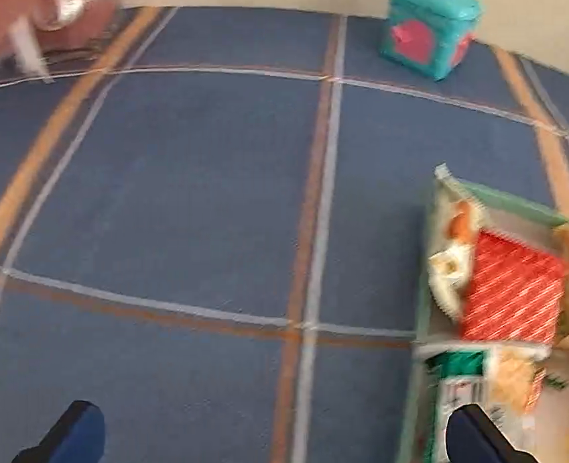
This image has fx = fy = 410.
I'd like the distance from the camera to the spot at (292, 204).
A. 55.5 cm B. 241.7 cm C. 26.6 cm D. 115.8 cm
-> C. 26.6 cm
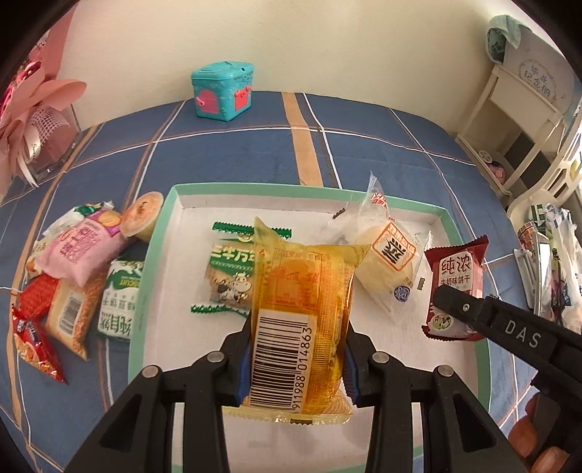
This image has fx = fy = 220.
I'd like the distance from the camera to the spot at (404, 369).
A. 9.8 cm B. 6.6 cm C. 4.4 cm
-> B. 6.6 cm
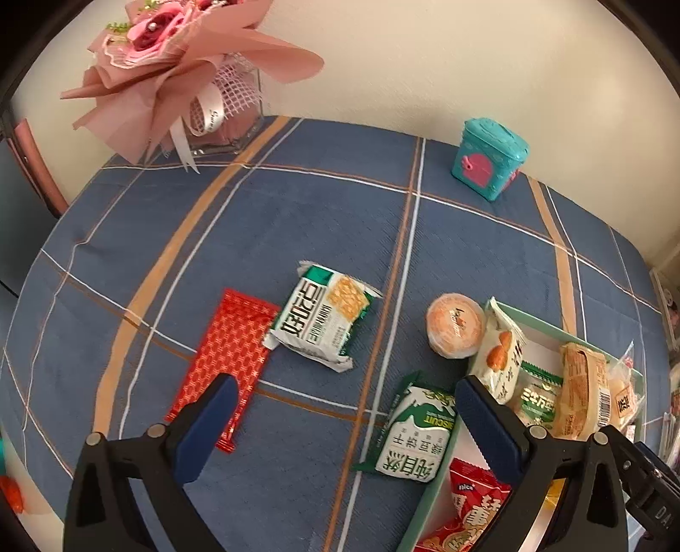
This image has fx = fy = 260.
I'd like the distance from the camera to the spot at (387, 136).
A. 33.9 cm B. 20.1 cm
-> A. 33.9 cm
